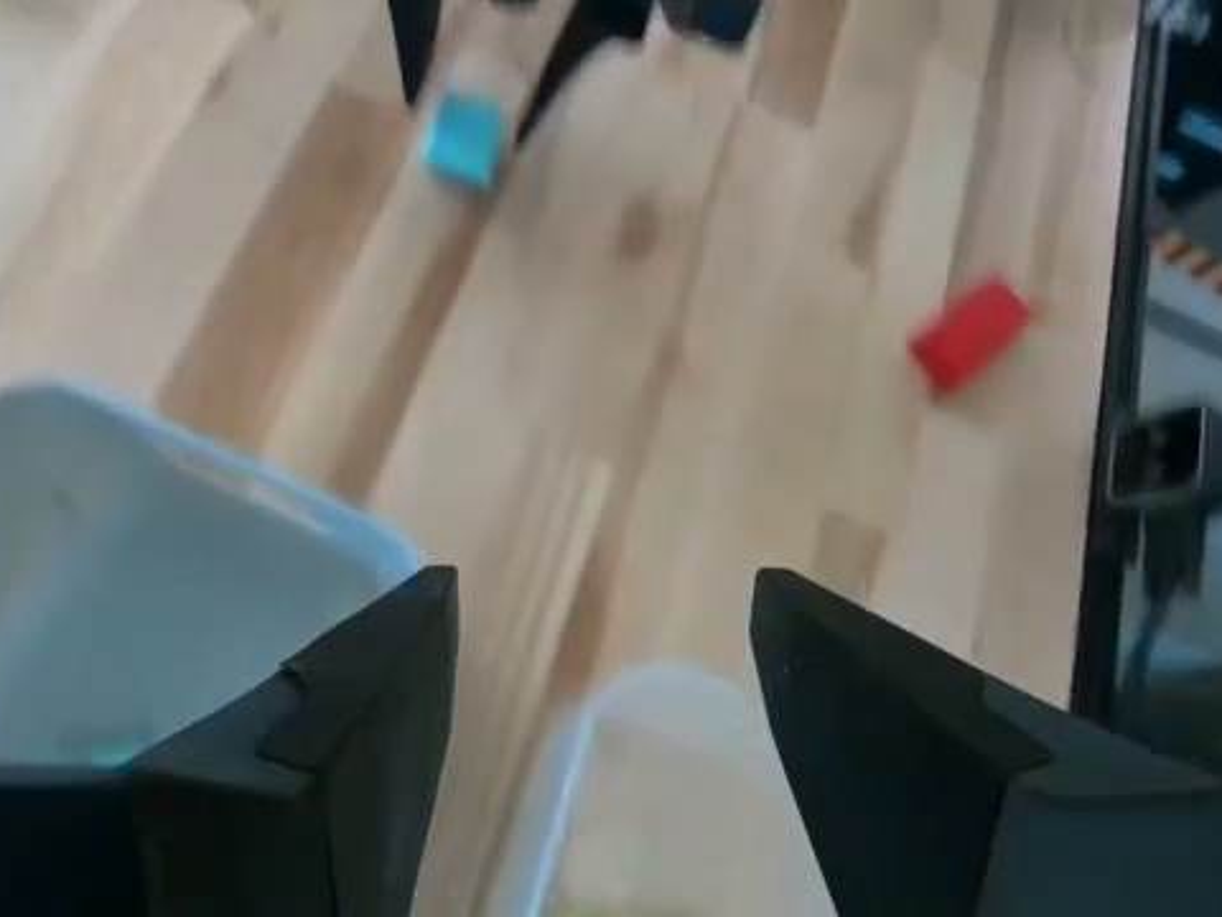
**If the teal block seen at [464, 143]'s image x-coordinate (increasing rightward) were mistakenly reported using the red block seen at [978, 327]'s, would the value be too small or too large?**
too large

**If a reach ended at the teal block seen at [464, 143] instead of the red block seen at [978, 327], which way must the arm go to fix it, left or right?**
right

**In top-left-origin pixel coordinates, would checking whether the y of the teal block seen at [464, 143] is below the y of the red block seen at [978, 327] numerically return true?**
yes

